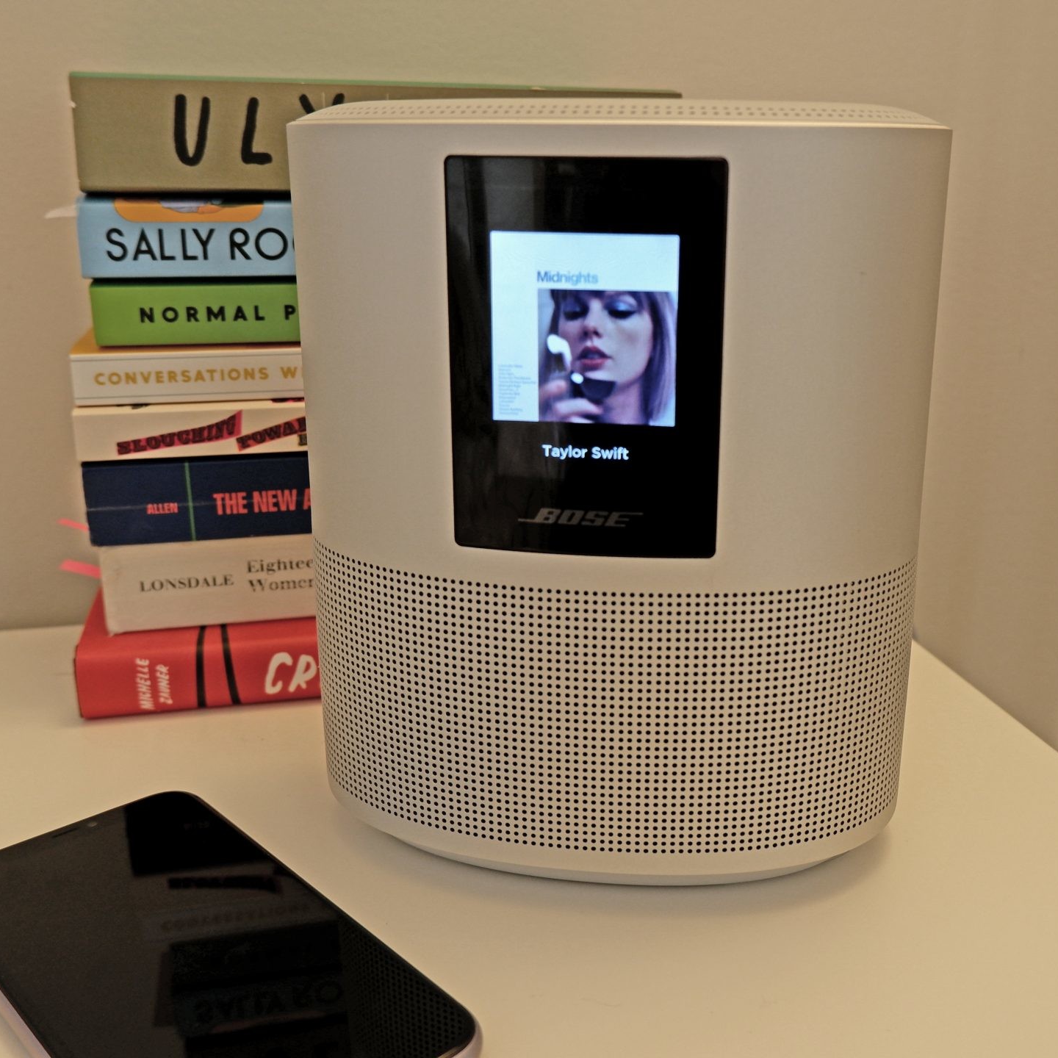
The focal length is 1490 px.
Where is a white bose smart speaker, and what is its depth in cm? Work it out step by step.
Pixel: (616, 473)
Endpoints: (610, 101), (622, 879)
Size in the image = sqrt((622 - 610)^2 + (879 - 101)^2) = 778 px
Physical size: about 19.8 cm
Distance = focal length * physical size / size in the image = 1490 * 19.8 / 778 = 37.9 cm
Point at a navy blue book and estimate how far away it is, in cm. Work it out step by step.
Pixel: (197, 499)
Endpoints: (86, 503), (306, 494)
Size in the image = sqrt((306 - 86)^2 + (503 - 494)^2) = 220 px
Physical size: about 7.3 cm
Distance = focal length * physical size / size in the image = 1490 * 7.3 / 220 = 49.4 cm
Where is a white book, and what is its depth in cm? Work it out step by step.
Pixel: (187, 430)
Endpoints: (73, 436), (306, 424)
Size in the image = sqrt((306 - 73)^2 + (436 - 424)^2) = 233 px
Physical size: about 7.7 cm
Distance = focal length * physical size / size in the image = 1490 * 7.7 / 233 = 49.2 cm
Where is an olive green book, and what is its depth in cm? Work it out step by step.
Pixel: (233, 125)
Endpoints: (75, 142), (679, 96)
Size in the image = sqrt((679 - 75)^2 + (142 - 96)^2) = 606 px
Physical size: about 19.3 cm
Distance = focal length * physical size / size in the image = 1490 * 19.3 / 606 = 47.5 cm
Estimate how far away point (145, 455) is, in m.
0.49
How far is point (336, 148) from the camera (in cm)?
36.8
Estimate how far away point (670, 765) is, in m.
0.39
